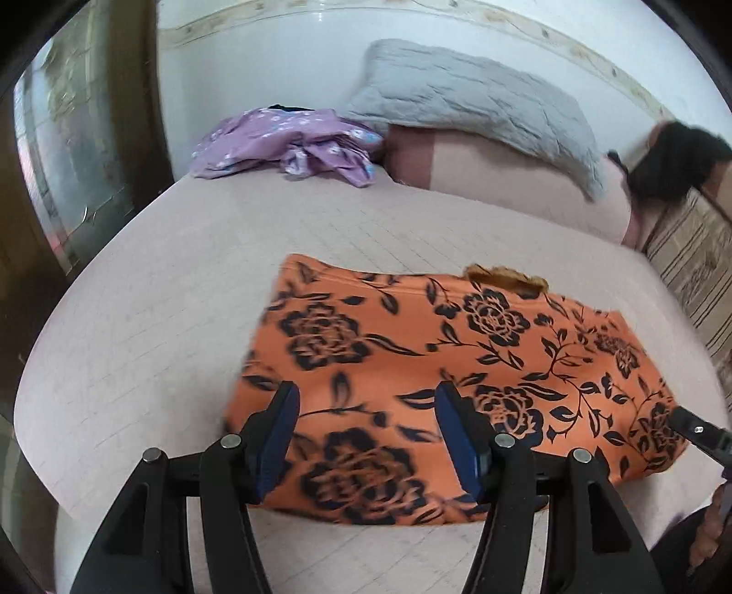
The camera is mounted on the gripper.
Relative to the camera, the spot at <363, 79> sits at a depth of 62.7 centimetres.
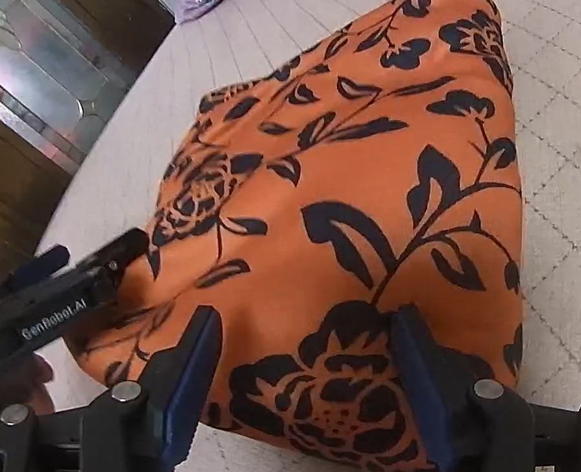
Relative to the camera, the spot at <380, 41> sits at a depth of 21.0 centimetres.
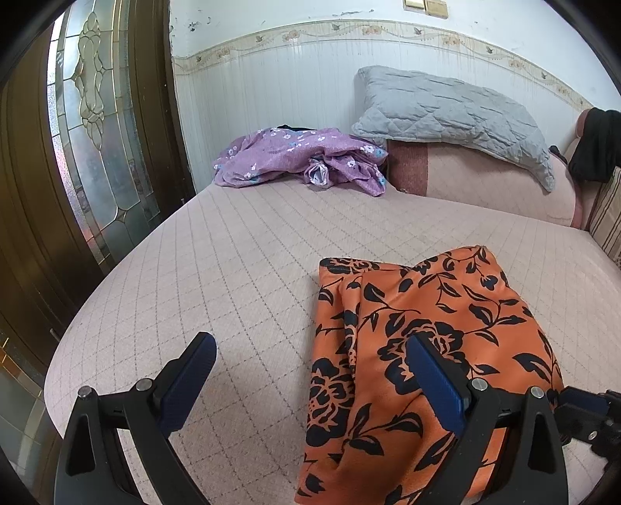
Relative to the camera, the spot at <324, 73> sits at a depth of 65.9 centimetres.
